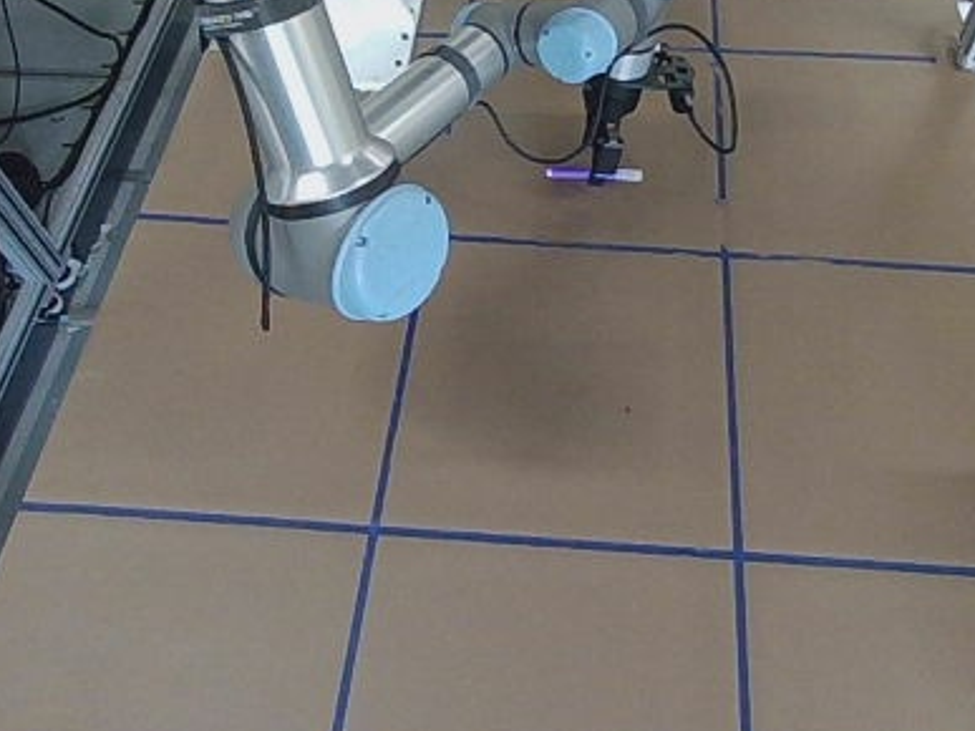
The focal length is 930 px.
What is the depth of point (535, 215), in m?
1.275
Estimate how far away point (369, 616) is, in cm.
97.4
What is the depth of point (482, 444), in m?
1.081
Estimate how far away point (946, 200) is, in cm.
129.8
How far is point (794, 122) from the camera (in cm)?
138.4
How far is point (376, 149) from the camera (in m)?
0.754
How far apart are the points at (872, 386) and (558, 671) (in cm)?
50.4
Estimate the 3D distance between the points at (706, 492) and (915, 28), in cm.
88.6
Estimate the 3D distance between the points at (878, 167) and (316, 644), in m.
0.966
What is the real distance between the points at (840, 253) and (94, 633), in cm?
98.7
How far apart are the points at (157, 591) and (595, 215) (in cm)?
69.7
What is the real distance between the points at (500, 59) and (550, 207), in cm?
28.2
